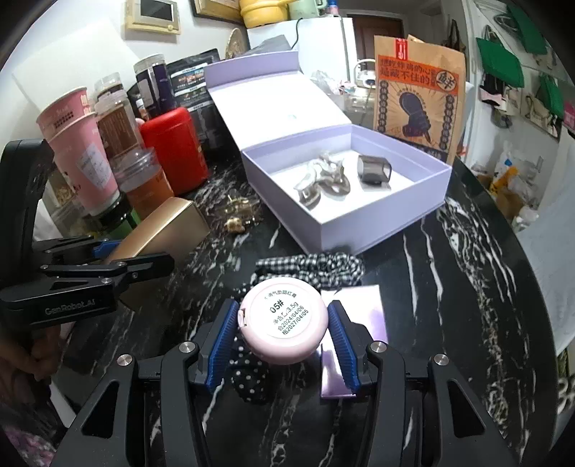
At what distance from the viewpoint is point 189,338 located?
0.175 meters

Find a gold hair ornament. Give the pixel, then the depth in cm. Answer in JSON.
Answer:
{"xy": [237, 216], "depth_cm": 26.0}

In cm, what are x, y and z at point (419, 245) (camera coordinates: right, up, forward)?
(14.9, 0.0, 21.0)

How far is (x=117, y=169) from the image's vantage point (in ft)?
0.818

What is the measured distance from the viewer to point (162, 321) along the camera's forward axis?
19.1cm

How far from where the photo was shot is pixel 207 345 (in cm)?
7.7

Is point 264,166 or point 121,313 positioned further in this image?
point 264,166

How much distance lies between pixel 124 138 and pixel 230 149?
25.6cm

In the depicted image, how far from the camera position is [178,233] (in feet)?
0.530

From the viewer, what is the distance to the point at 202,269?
0.233 meters

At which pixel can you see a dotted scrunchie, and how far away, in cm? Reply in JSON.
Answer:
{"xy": [248, 377], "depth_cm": 12.9}

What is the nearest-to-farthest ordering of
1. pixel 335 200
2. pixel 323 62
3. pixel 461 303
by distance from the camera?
pixel 461 303, pixel 335 200, pixel 323 62

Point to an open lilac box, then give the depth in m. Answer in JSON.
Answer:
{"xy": [359, 216], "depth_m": 0.183}

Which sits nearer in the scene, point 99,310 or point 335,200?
point 99,310

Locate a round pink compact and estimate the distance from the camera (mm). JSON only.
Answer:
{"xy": [284, 323], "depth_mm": 107}

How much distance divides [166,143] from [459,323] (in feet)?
1.469

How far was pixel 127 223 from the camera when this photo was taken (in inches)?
9.99

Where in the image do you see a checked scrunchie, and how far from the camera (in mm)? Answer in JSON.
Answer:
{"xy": [313, 266], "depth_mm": 181}

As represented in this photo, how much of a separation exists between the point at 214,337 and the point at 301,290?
55mm

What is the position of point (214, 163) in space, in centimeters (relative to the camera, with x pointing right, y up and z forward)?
(-15.2, 18.0, 44.9)

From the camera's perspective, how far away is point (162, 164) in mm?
317

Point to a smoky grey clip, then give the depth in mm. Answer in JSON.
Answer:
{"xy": [374, 171], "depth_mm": 275}

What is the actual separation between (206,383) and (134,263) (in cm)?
10.8
